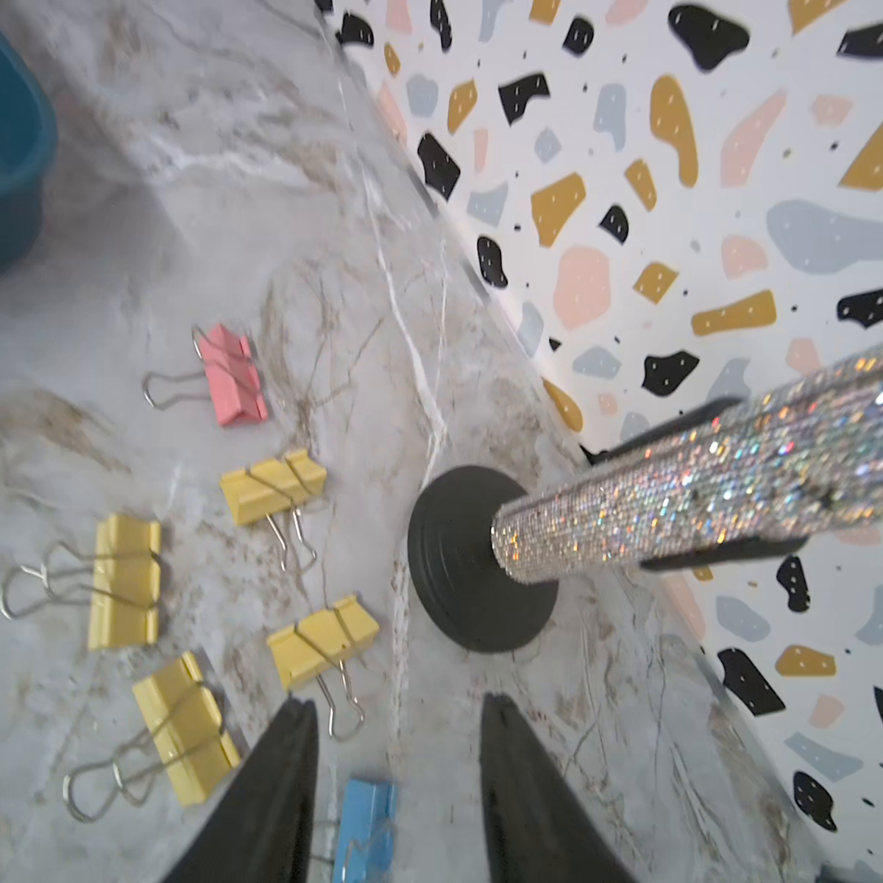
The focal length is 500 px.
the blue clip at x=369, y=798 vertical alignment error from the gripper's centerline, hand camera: 15.3 cm down
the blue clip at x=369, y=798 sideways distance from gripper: 1.6 cm to the left
